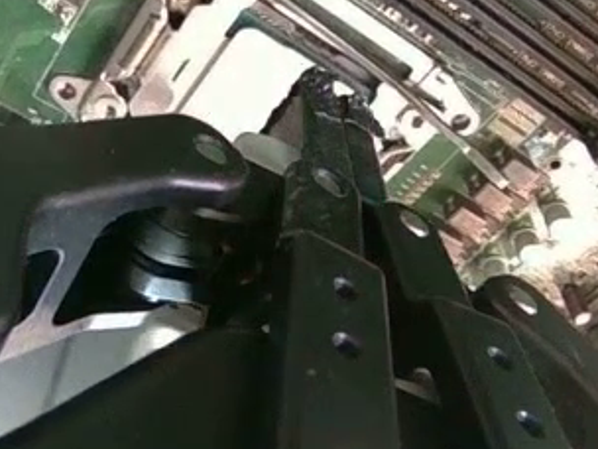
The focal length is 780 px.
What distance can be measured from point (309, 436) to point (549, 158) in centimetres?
17.4

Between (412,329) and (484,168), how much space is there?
0.433ft

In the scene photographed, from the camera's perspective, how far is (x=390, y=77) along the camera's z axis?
8.05 inches

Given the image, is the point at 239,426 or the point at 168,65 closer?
the point at 239,426

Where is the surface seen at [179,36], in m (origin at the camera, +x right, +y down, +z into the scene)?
(-0.030, -0.047, 0.194)

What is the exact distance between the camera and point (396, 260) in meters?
0.113

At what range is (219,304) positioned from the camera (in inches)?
4.42

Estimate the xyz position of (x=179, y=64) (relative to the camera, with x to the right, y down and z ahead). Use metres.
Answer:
(-0.031, -0.042, 0.199)

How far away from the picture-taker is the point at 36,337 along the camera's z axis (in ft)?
0.311

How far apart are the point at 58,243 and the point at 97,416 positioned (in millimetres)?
27

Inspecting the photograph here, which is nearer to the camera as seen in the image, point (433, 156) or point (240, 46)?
point (240, 46)

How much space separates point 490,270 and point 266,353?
17.5 centimetres

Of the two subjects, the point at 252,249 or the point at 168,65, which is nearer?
the point at 252,249

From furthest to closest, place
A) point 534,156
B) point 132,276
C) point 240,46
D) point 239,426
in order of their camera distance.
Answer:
point 534,156 > point 240,46 > point 132,276 > point 239,426

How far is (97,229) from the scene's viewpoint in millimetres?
94

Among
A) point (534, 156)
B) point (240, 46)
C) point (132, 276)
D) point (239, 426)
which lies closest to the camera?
point (239, 426)

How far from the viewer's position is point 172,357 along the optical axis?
80mm

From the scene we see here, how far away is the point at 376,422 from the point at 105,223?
0.136 ft

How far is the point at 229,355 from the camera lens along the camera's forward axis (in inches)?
3.28

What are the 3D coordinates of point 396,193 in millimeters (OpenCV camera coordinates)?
(29, -9, 232)

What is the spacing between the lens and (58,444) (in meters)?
0.065

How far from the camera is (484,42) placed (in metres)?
0.200
